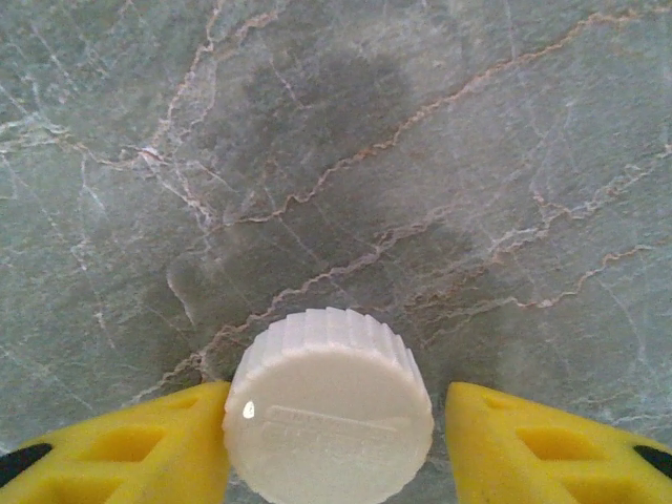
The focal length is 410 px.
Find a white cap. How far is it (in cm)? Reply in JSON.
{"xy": [330, 422], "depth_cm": 7.4}
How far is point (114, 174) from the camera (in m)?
0.077
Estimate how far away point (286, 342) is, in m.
0.074
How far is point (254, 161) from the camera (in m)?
0.077
